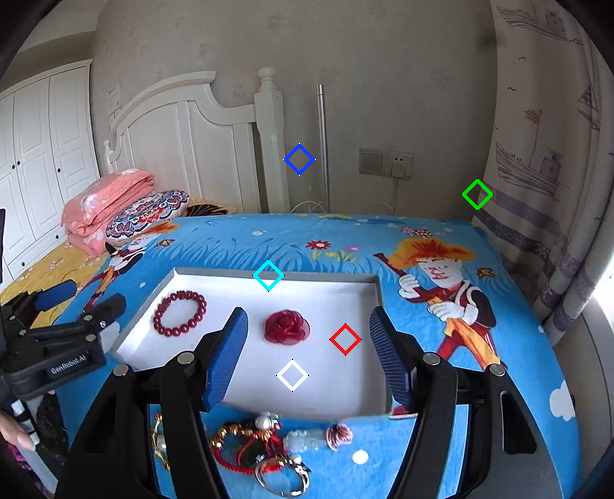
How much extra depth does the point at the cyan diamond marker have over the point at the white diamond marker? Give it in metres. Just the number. 0.093
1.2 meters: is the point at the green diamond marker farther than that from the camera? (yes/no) No
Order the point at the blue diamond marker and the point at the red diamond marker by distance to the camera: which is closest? point at the red diamond marker
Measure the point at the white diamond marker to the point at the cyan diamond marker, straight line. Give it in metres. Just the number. 0.134
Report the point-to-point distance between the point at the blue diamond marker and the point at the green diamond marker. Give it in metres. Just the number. 0.633
